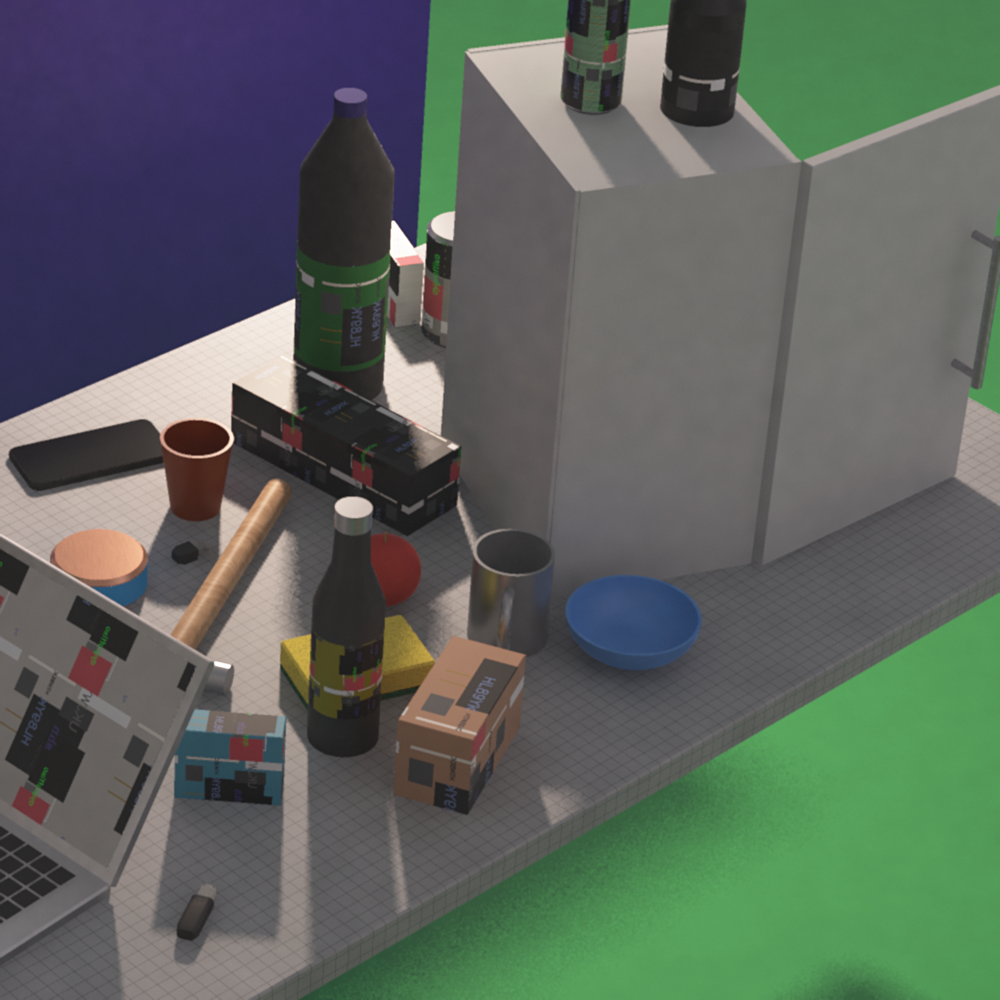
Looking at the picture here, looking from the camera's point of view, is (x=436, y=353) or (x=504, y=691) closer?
(x=504, y=691)

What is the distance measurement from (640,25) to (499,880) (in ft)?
10.851

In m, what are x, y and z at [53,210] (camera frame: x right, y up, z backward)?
(-0.453, 0.294, -3.609)

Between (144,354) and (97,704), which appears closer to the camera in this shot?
(97,704)

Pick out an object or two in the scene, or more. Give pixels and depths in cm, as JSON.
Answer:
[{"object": "box", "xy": [459, 725], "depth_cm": 286.6}, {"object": "cup", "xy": [196, 466], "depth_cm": 317.4}]

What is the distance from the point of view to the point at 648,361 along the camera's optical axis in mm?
3045

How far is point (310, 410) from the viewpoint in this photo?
3.260m

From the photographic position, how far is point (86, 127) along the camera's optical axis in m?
3.589

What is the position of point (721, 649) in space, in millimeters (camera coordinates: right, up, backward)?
(194, -131, -3106)

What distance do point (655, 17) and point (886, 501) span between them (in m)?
2.831

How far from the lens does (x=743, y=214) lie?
299.5 cm

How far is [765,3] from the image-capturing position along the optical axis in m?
6.077

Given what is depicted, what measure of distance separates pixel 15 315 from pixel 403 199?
1.793ft

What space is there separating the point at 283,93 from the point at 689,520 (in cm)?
85.8

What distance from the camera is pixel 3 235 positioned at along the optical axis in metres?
3.575

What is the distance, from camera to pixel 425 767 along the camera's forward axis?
2.883 m

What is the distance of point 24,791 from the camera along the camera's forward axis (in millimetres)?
2832

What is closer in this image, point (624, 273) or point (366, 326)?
point (624, 273)
